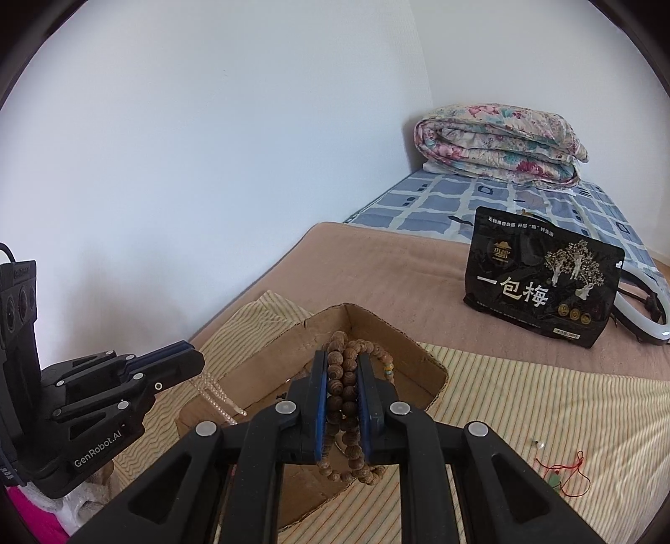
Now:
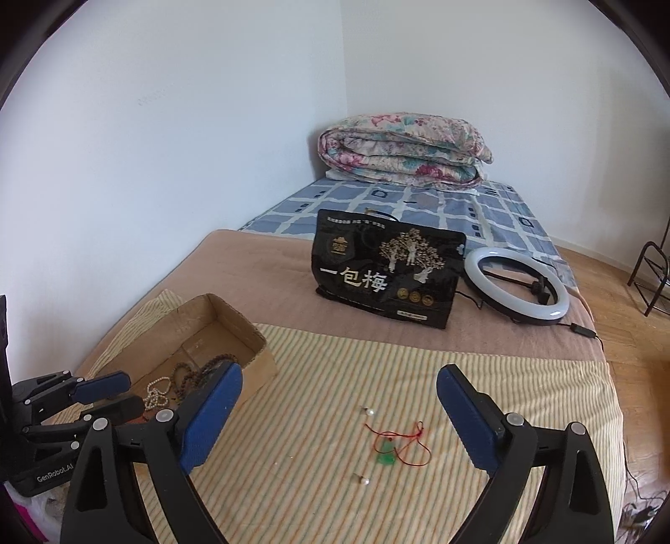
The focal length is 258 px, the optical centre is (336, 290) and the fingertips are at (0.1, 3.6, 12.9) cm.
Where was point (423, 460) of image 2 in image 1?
[581, 490]
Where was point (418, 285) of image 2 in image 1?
[579, 301]
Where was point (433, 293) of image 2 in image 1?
[591, 312]
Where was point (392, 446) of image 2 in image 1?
[558, 479]
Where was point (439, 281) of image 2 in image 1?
[598, 299]
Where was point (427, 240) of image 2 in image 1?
[592, 254]
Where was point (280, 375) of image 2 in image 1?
[444, 405]
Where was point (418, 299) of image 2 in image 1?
[578, 317]
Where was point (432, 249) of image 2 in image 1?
[595, 263]
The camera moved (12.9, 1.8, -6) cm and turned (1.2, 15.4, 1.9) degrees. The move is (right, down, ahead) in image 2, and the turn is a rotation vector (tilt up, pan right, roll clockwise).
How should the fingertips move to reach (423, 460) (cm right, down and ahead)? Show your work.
Same point in image 1: (581, 490)
Lens distortion: too large to triangulate
Estimated depth ≈ 22.5 cm
Right of the camera ≈ 9.4 cm
Down from the camera ≈ 18.5 cm
From the fingertips = (right, down, depth) − fingertips = (9.4, 18.5, 22.5) − (0.1, 3.6, 12.9) = (9.3, 14.9, 9.6) cm
Is that point where the fingertips would close? no
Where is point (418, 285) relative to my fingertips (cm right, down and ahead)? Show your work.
Same point in image 1: (579, 301)
Lens distortion: too large to triangulate
Estimated depth ≈ 36.1 cm
Right of the camera ≈ 11.9 cm
Down from the camera ≈ -0.8 cm
From the fingertips = (right, down, depth) − fingertips = (11.9, -0.8, 36.1) − (0.1, 3.6, 12.9) = (11.8, -4.4, 23.2) cm
Is that point where the fingertips would close? no
